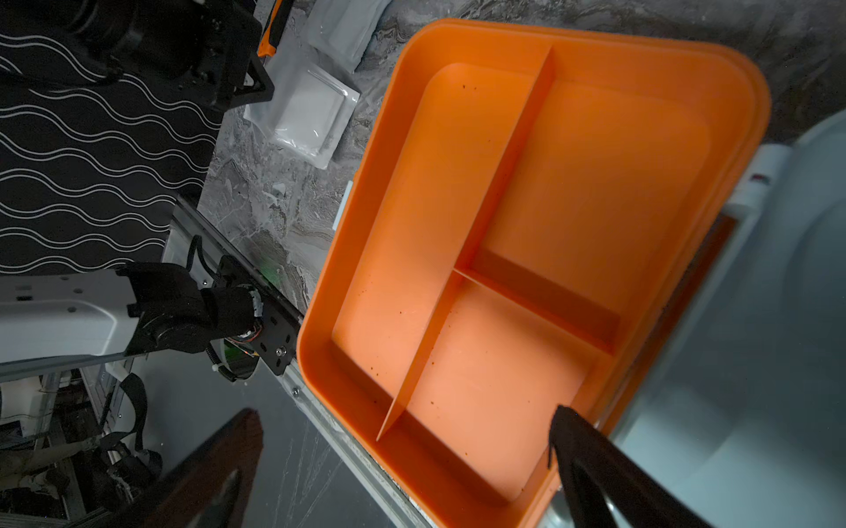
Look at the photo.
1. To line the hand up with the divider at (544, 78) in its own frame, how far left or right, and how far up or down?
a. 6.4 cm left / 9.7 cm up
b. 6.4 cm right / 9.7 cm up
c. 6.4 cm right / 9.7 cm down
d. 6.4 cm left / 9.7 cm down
b
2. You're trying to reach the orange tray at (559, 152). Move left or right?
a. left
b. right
b
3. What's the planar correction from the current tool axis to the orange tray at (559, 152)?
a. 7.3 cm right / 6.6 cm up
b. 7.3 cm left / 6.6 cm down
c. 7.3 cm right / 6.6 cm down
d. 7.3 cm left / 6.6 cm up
a
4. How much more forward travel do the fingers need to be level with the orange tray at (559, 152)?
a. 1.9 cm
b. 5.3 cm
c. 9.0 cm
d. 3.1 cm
c
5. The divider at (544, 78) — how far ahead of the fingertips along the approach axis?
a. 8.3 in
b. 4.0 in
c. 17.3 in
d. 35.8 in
b
